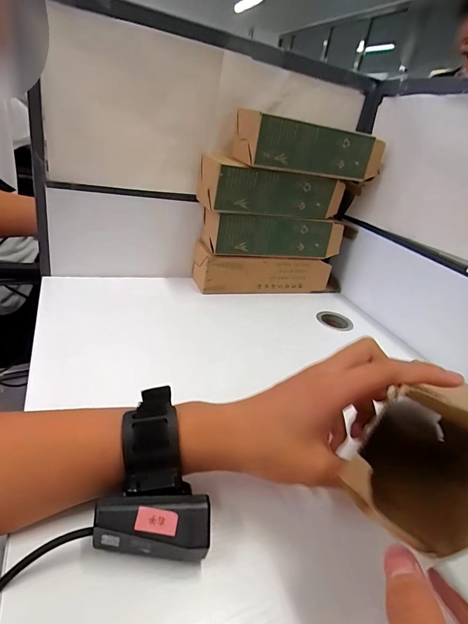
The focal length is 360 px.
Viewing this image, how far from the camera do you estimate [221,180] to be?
48.4cm

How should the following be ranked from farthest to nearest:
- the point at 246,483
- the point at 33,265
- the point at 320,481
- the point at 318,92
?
the point at 33,265 → the point at 318,92 → the point at 246,483 → the point at 320,481

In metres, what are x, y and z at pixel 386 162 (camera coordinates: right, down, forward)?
(0.243, -0.239, 0.573)

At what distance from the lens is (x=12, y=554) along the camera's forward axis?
218 mm

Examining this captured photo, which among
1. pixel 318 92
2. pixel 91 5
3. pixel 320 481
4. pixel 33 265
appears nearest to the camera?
pixel 320 481

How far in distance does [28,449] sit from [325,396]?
19.1cm

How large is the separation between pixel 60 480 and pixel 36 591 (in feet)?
0.192

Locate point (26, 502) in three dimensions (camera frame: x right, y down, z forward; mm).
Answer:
(-126, 115, 217)

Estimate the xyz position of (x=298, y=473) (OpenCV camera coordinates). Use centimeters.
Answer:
(4.2, 10.4, 23.2)

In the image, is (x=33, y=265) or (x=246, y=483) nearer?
(x=246, y=483)

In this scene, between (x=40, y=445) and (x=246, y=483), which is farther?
(x=246, y=483)

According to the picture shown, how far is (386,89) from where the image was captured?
56.2 centimetres

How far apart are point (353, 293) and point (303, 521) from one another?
0.491m

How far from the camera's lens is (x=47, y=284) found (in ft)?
1.746

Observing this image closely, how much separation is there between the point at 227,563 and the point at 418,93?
2.025 ft

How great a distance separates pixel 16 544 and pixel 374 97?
696mm

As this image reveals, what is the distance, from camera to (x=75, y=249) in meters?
0.584

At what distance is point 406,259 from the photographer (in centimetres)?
62.7

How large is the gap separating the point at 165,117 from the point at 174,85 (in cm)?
4.2

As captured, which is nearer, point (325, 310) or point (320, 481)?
point (320, 481)

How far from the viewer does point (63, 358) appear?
0.544 meters

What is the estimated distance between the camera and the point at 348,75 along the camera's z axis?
561mm

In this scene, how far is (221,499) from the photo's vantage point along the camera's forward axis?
10.68 inches
